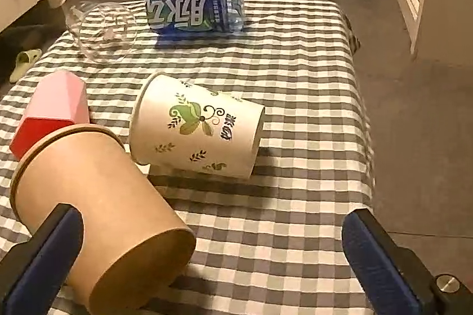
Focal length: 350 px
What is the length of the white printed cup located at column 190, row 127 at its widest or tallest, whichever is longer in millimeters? 84 mm end to end.
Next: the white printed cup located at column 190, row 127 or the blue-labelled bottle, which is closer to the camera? The white printed cup is the nearer one.
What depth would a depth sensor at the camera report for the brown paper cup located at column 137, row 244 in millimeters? About 144 mm from the camera.
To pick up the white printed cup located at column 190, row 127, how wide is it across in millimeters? roughly 56 mm
